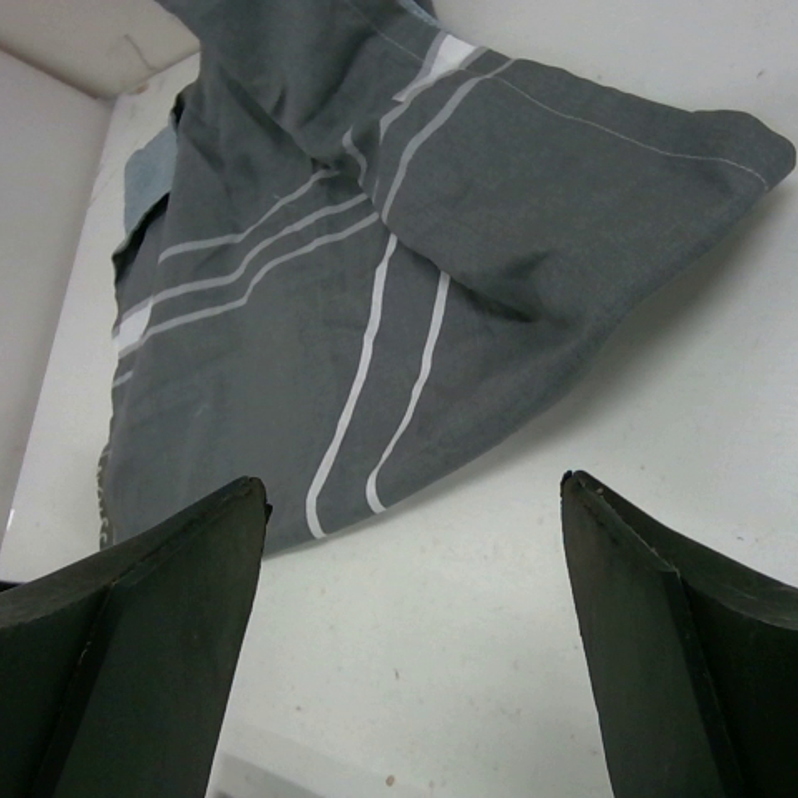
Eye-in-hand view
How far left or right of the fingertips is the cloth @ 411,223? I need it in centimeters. Should be 0.6cm left.
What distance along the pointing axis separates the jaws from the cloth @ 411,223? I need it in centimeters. Something like 20.2cm.
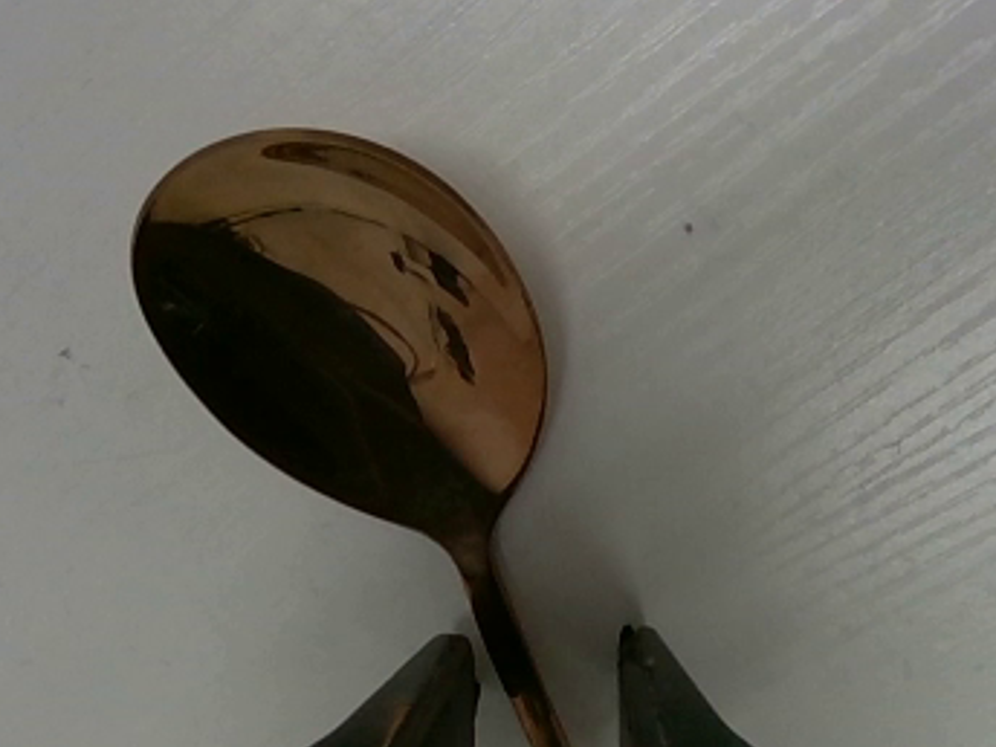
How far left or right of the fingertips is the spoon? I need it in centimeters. Should be 2.3cm left.
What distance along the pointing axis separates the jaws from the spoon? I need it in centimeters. Something like 1.6cm.
